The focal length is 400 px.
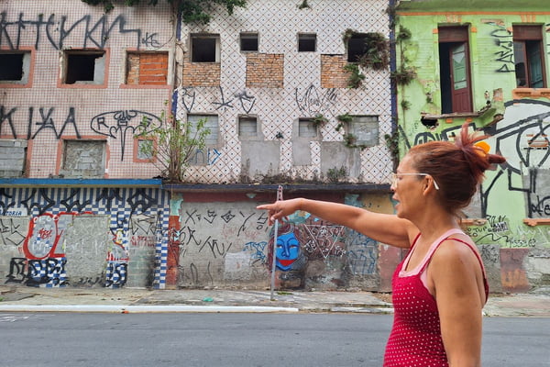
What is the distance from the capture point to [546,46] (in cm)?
1380

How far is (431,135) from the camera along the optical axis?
13.5m

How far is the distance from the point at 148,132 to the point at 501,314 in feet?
36.7

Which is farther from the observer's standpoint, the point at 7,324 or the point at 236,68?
the point at 236,68

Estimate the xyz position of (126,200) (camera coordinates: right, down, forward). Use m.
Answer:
(-4.86, 0.55, 13.19)

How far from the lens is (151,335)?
20.2 ft

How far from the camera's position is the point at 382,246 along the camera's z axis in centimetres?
1296

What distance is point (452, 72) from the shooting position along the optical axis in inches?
559

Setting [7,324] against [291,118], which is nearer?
[7,324]

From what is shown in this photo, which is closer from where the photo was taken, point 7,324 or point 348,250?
point 7,324

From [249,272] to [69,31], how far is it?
10.4 m

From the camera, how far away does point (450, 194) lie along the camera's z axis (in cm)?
152

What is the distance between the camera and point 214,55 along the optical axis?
14812 millimetres

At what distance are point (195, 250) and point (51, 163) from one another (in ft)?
18.4

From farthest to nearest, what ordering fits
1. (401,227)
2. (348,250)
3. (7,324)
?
(348,250), (7,324), (401,227)

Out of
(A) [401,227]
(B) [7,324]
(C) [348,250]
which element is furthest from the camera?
(C) [348,250]

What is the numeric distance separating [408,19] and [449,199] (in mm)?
14411

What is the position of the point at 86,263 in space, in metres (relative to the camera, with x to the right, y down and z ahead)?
(-6.00, 2.55, 12.87)

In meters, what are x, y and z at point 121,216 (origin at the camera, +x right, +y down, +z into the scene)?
(-4.97, 1.05, 13.09)

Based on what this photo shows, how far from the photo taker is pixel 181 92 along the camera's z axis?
45.4 ft

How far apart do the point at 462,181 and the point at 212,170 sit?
12.2 m

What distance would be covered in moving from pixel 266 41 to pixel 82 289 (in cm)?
1008

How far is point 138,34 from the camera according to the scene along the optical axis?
1409 cm
